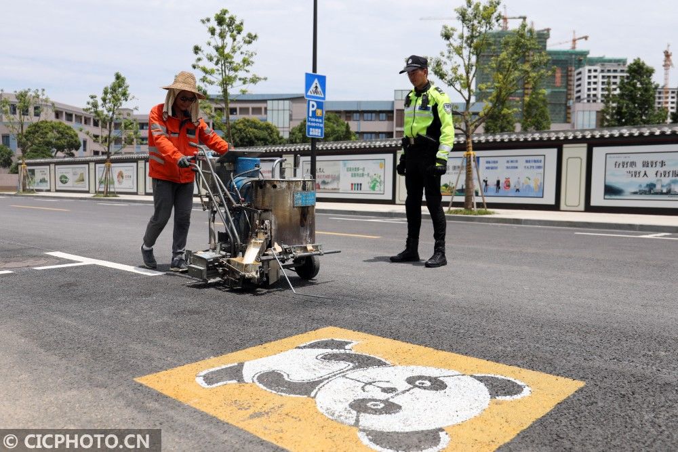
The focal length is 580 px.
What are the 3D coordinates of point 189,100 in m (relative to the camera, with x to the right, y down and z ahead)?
(-1.41, -1.18, 5.45)

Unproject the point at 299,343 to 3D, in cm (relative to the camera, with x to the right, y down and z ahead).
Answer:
(-22, 66, 323)

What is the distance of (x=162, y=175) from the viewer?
5.55 m

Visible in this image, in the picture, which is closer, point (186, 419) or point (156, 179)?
point (186, 419)

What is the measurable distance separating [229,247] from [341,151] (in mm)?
21400

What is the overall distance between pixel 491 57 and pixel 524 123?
28838 mm

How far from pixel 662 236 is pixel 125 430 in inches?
446

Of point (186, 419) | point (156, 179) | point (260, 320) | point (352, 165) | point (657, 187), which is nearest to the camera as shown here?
point (186, 419)

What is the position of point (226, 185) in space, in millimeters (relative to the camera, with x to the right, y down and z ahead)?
(-985, -357, 5070)

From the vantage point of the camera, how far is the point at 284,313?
3.96 metres

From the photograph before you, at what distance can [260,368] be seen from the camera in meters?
2.80

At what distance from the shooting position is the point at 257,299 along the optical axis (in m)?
4.38

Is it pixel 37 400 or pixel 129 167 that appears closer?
pixel 37 400

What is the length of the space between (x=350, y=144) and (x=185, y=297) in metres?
21.6

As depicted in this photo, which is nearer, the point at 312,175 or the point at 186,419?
the point at 186,419

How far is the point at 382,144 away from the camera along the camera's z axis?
80.1 feet

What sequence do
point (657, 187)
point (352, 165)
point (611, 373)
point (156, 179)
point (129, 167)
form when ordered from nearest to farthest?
point (611, 373) < point (156, 179) < point (657, 187) < point (352, 165) < point (129, 167)

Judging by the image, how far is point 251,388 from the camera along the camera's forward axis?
100 inches

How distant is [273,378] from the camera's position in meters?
2.67

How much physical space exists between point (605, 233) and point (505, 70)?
30.9 feet

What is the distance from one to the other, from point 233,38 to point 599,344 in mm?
25241

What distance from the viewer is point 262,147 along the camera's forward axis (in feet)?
110

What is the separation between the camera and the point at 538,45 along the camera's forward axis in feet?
64.2
